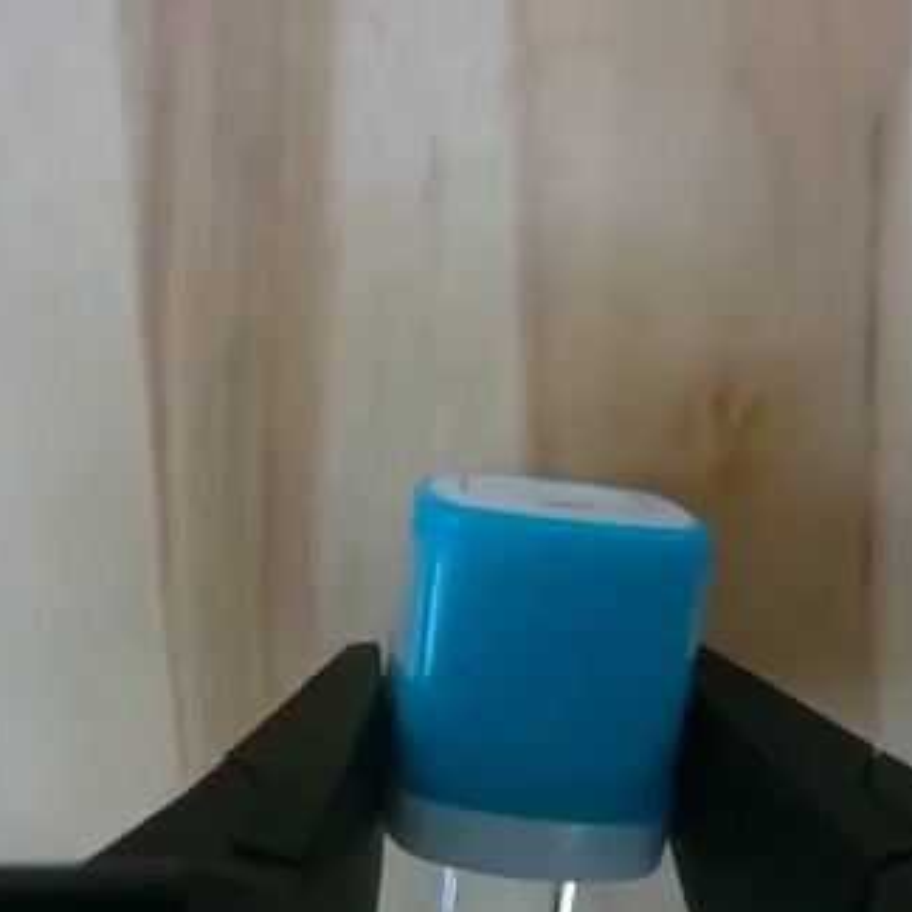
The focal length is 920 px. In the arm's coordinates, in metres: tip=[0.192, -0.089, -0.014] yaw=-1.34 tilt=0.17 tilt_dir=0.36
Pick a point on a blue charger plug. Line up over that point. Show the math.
Blue charger plug: pixel (541, 662)
Going straight down, the gripper lands at: (529, 674)
Gap right in the image ≈ 0.000 m
Gap up in the image ≈ 0.011 m
Image right, in the arm's axes = (cos(yaw), sin(yaw)) = (cos(-1.34), sin(-1.34)) = (0.229, -0.973)
Image up, in the arm's axes = (-sin(yaw), cos(yaw)) = (0.973, 0.229)
Move = gap right × image right + gap up × image up = 0.000 × (0.229, -0.973) + 0.011 × (0.973, 0.229) = (0.011, 0.003) m
Goal = tip + move = (0.192, -0.089) + (0.011, 0.003) = (0.203, -0.086) m
Length of the move = √(0.011² + 0.003²) = 0.011 m
Lined up before the move (within 0.02 m)? 0.011 < 0.02, so yes
